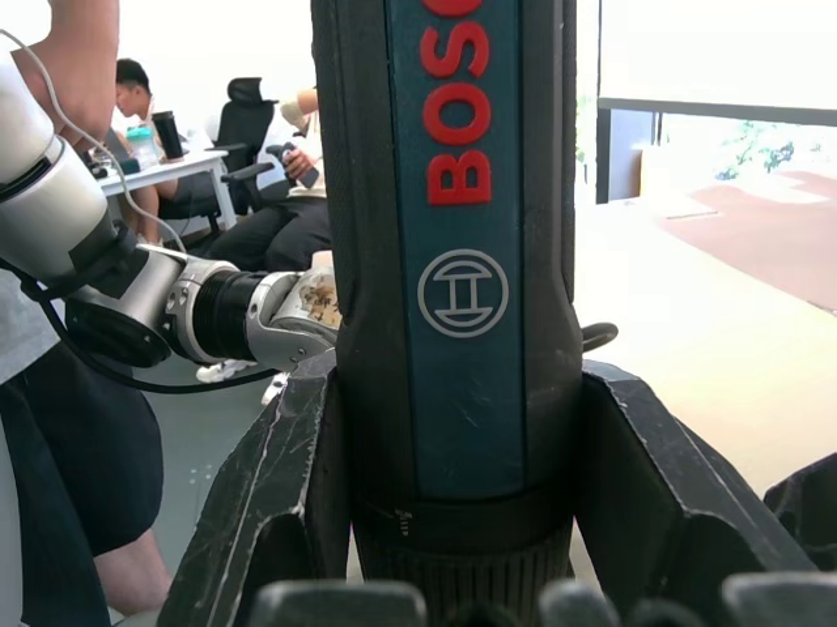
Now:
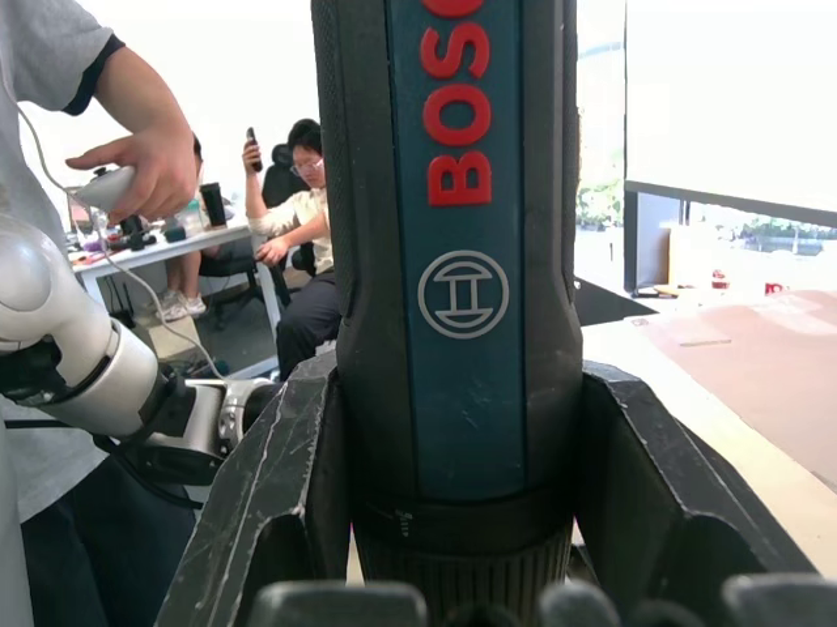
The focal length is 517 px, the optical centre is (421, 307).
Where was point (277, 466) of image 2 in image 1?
on the gripper
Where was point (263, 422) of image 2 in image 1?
on the gripper
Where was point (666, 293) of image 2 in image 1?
hidden
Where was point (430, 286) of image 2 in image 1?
moved
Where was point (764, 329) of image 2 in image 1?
[749, 202]
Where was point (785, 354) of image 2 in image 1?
[772, 218]
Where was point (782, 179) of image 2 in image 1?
[760, 79]
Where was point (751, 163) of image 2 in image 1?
[728, 66]
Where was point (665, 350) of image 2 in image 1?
[652, 222]
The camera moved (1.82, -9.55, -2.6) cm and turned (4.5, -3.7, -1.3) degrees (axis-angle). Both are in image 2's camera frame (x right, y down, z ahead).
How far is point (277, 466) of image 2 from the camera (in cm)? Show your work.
In image 1: it moves with the camera, so can't triangulate
Estimated depth ~ 6.2 cm
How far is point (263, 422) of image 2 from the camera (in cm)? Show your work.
In image 1: it moves with the camera, so can't triangulate
Estimated depth ~ 6.9 cm
